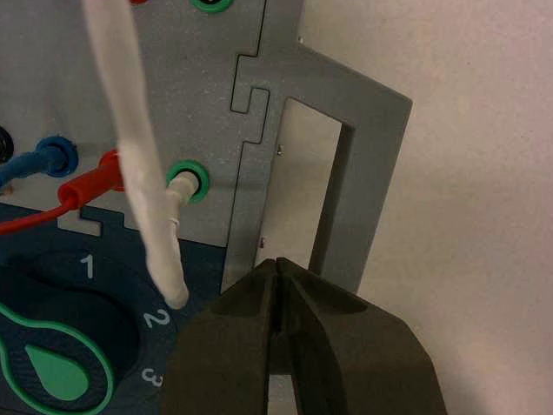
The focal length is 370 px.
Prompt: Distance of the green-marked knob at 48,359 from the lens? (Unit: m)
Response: 0.120 metres

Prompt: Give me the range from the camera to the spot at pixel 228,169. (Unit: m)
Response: 0.118 metres

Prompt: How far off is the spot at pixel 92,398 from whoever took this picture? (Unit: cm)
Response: 12.5 centimetres

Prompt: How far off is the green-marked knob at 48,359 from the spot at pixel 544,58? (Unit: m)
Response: 0.251 metres

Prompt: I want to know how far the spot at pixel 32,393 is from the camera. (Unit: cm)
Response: 12.6 centimetres

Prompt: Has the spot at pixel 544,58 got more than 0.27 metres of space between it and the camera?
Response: no

